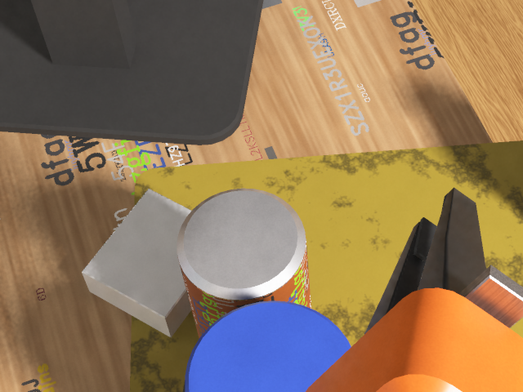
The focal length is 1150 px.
depth to the box seen at [144, 265]: 68.6 cm
straight-line distance the point at [6, 37] to the point at [118, 24]: 10.8 cm
camera proximity the point at [118, 24] vs the point at [417, 258]: the point at [417, 258]
camera range to the point at [253, 273]: 56.7 cm
farther one between the point at [508, 290] and the point at [209, 344]: the point at [209, 344]
the point at [270, 348] distance from lens: 52.2 cm
lens-to-point at [6, 37] distance: 81.6 cm
spatial distance the box seen at [144, 265] to the point at [253, 273]: 13.6 cm
